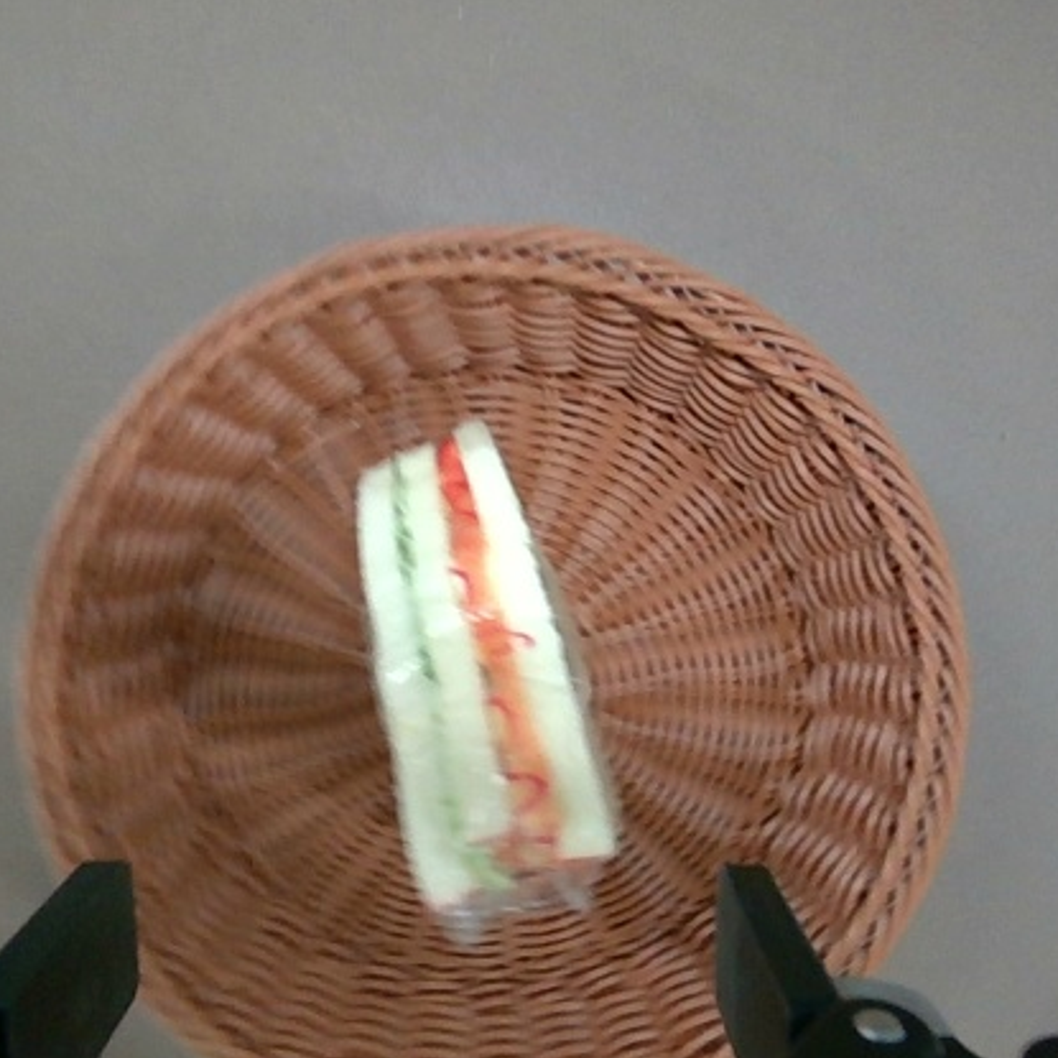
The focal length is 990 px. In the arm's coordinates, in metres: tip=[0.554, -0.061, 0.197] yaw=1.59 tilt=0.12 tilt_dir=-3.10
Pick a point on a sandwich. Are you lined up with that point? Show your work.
Sandwich: at (478, 679)
Going straight down, the gripper lands at: (455, 767)
Error right in the picture: about 0.005 m
Error up in the picture: about 0.019 m
Picture right, in the arm's axes = (cos(yaw), sin(yaw)) = (cos(1.59), sin(1.59)) = (-0.019, 1.000)
Picture up, in the arm's axes = (-sin(yaw), cos(yaw)) = (-1.000, -0.019)
Move = error right * picture right + error up * picture up = 0.005 * (-0.019, 1.000) + 0.019 * (-1.000, -0.019) = (-0.019, 0.005) m
New position = tip + move = (0.554, -0.061) + (-0.019, 0.005) = (0.535, -0.056) m
Distance to move = sqrt((-0.019)^2 + 0.005^2) = 0.01965 m
Lined up (within 0.02 m)? 0.01965 < 0.02, so yes
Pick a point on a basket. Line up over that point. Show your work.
Basket: at (783, 529)
Going straight down, the gripper lands at: (455, 767)
Error right in the picture: about 0.108 m
Error up in the picture: about 0.054 m
Picture right, in the arm's axes = (cos(yaw), sin(yaw)) = (cos(1.59), sin(1.59)) = (-0.019, 1.000)
Picture up, in the arm's axes = (-sin(yaw), cos(yaw)) = (-1.000, -0.019)
Move = error right * picture right + error up * picture up = 0.108 * (-0.019, 1.000) + 0.054 * (-1.000, -0.019) = (-0.056, 0.107) m
New position = tip + move = (0.554, -0.061) + (-0.056, 0.107) = (0.498, 0.046) m
Distance to move = sqrt((-0.056)^2 + 0.107^2) = 0.121 m
Lined up before moving (within 0.02 m)? 0.121 >= 0.02, so no
